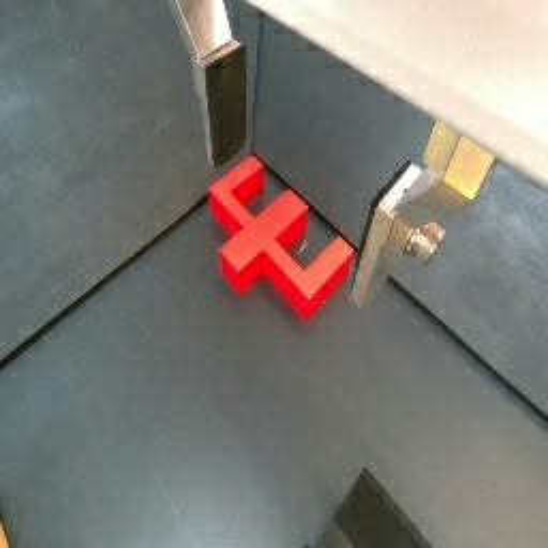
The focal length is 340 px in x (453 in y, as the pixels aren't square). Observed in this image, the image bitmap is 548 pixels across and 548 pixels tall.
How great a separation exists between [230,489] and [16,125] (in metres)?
0.30

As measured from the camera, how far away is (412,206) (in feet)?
0.35

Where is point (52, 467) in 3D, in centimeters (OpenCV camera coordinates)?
(-17.4, 11.6, 26.9)

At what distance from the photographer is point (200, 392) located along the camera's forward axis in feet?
0.98

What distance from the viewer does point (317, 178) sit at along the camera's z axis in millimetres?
393

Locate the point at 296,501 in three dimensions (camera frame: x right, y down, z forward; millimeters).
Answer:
(22, 132, 259)

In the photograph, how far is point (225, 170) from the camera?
1.368 ft

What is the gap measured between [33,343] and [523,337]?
0.45 meters

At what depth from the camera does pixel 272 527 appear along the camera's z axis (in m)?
0.25

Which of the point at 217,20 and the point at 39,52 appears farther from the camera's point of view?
the point at 39,52

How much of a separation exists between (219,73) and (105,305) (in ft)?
0.84

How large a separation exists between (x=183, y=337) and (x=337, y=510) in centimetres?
17.7

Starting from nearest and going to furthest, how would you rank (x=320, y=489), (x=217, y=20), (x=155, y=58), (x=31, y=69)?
(x=217, y=20) → (x=320, y=489) → (x=31, y=69) → (x=155, y=58)

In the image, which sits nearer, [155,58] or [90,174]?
[90,174]

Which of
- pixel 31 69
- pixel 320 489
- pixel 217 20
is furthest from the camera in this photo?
pixel 31 69

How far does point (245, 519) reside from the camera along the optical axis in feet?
0.83

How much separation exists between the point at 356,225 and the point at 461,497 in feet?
0.69

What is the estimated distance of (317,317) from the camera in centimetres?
33.6

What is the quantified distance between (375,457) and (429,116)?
247 millimetres

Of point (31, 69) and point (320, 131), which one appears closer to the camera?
point (31, 69)

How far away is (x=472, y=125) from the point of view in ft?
0.20

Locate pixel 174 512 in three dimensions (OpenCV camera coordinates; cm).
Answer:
(-7.1, 13.6, 25.5)

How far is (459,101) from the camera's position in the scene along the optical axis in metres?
0.06
